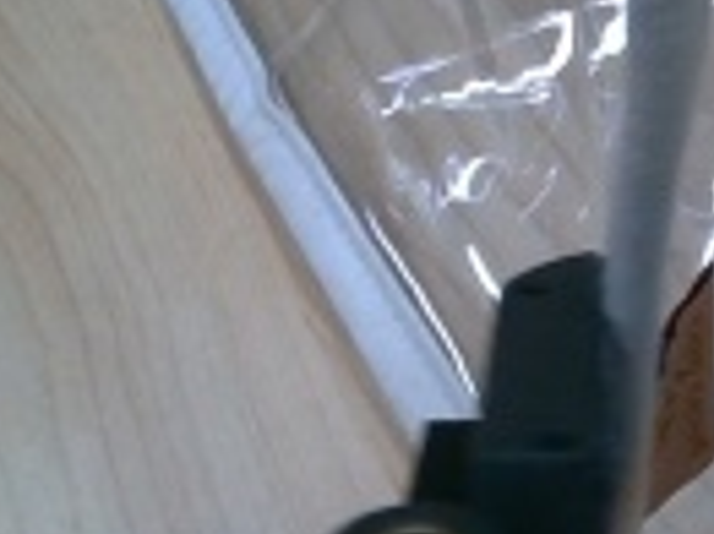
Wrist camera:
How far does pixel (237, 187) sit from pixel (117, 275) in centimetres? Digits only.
2.4
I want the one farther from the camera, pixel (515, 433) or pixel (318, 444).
pixel (318, 444)
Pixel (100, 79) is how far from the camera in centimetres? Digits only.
22.5
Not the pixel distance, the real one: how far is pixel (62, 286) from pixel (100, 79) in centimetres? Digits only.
4.4
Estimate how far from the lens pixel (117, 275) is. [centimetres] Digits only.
20.0
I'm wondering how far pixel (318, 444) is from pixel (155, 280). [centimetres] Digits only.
4.1
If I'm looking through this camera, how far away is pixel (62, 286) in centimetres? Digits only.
20.2
